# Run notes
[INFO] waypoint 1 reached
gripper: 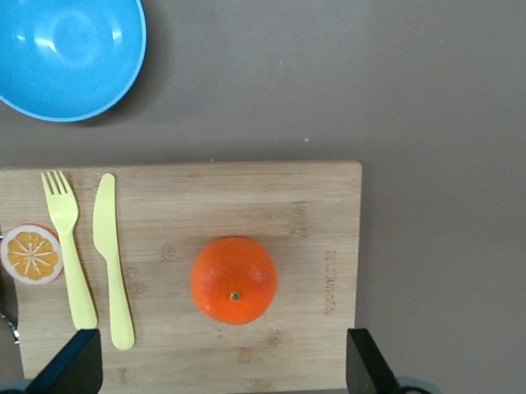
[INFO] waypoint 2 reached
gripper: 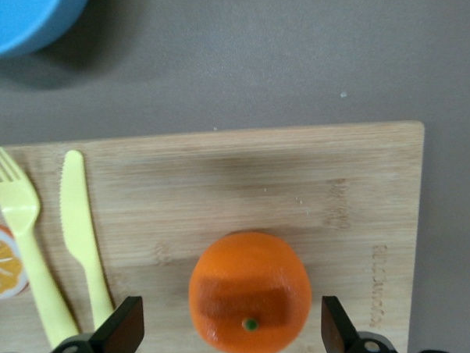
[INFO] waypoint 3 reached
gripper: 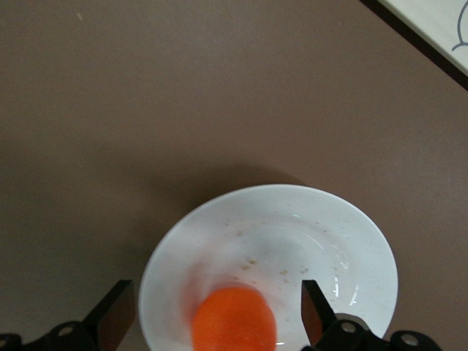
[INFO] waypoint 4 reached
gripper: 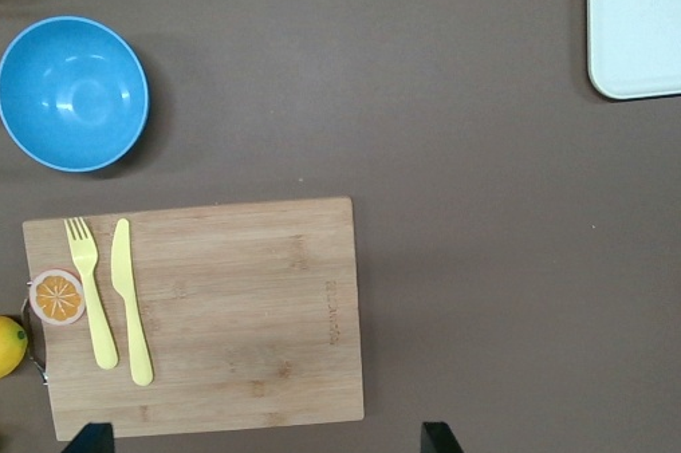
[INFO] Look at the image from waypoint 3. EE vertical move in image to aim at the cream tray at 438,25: Up
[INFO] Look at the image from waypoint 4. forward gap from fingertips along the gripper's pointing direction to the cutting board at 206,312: 0.364 metres
